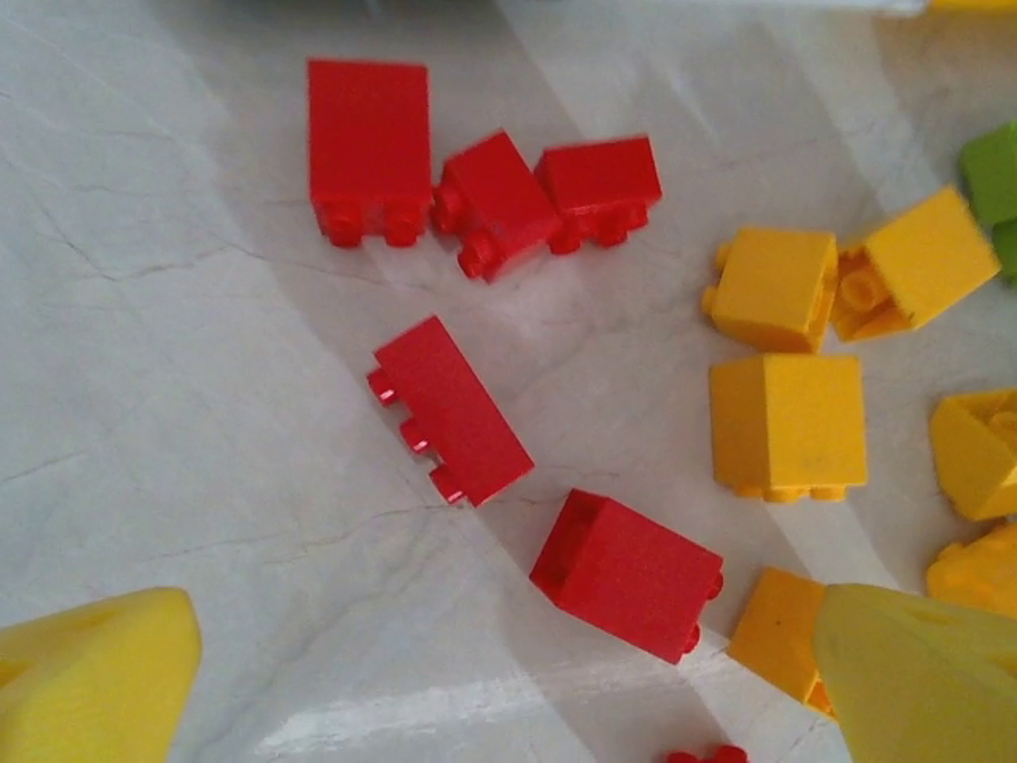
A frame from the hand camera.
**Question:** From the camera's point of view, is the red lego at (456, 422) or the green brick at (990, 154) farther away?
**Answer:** Farther: the green brick

